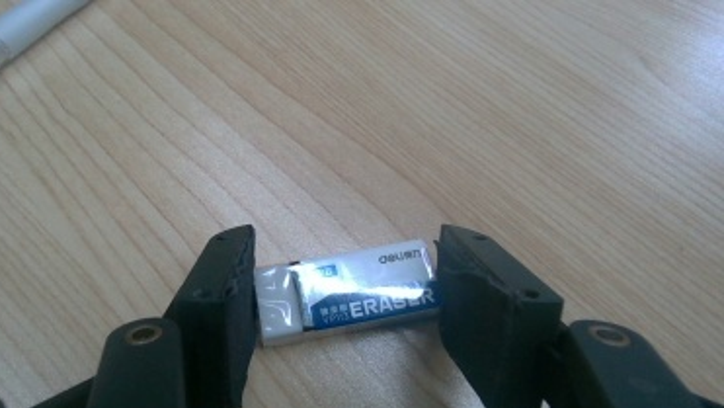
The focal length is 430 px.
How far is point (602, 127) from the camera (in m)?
0.134
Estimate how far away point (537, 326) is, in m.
0.067
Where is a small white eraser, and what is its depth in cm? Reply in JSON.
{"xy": [346, 297], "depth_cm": 8.5}
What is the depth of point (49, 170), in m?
0.129
